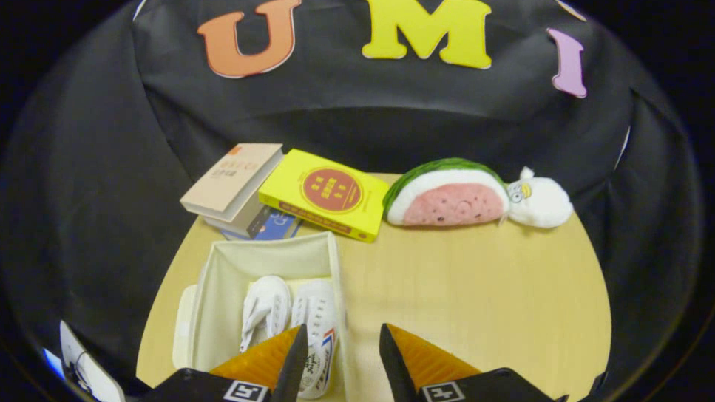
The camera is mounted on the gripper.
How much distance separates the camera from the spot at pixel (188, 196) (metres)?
0.471 metres
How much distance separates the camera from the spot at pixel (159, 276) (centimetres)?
63.8 centimetres
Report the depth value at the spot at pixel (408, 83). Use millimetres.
552 millimetres
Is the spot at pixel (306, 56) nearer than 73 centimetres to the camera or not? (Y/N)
Y
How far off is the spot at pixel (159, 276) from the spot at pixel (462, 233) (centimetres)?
105.4 centimetres
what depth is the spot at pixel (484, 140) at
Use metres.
0.634 metres
